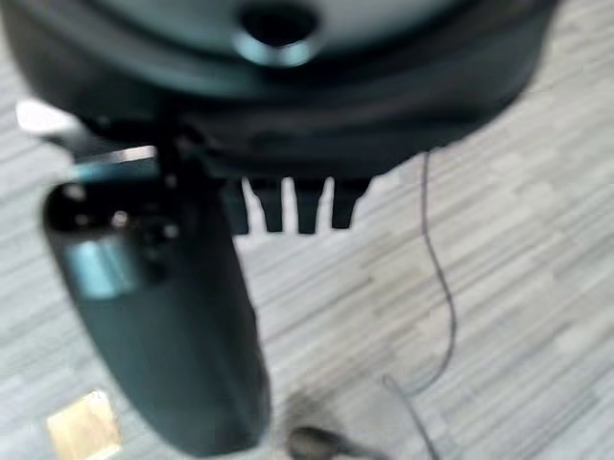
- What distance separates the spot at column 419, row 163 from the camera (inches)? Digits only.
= 31
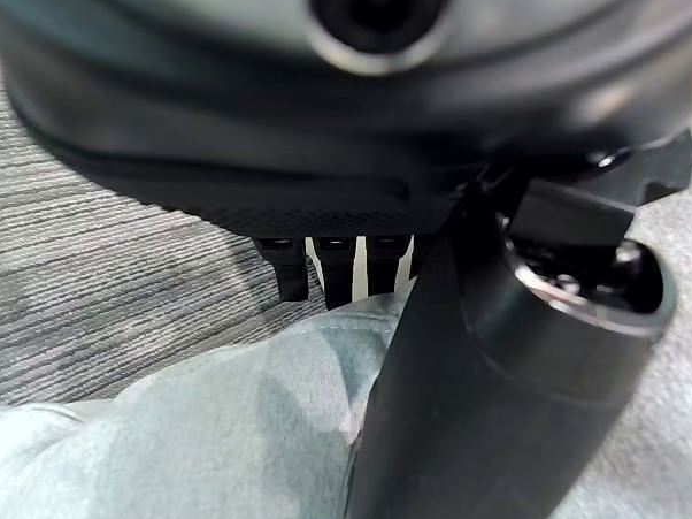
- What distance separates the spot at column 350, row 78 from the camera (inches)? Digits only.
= 2
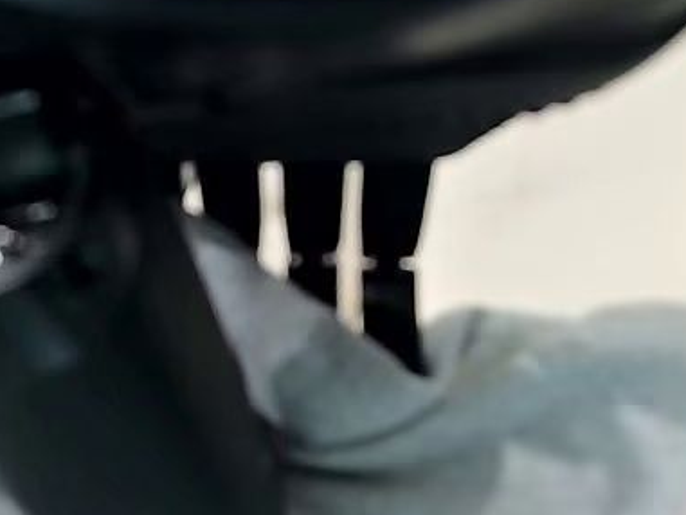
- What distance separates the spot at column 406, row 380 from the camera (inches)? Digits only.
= 4
